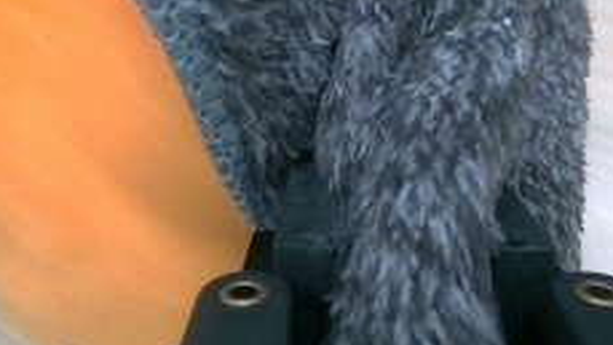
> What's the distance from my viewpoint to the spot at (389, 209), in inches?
roughly 3.1 in
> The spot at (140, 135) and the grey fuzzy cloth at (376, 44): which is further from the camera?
the spot at (140, 135)
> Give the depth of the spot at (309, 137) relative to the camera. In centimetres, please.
roughly 10.7 cm
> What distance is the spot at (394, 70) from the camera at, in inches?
roughly 3.7 in
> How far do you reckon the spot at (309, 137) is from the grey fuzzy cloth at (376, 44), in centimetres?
roughly 2.2 cm
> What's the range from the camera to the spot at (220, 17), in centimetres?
roughly 9.3 cm
